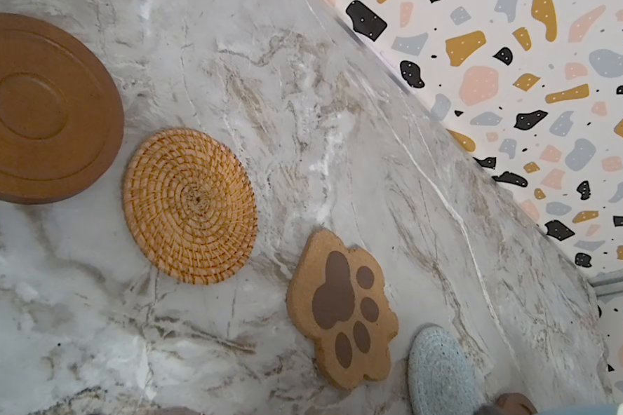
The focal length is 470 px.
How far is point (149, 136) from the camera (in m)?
0.333
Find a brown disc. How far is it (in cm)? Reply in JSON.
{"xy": [17, 108], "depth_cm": 27.2}
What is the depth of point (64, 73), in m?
0.296
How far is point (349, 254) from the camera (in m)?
0.424
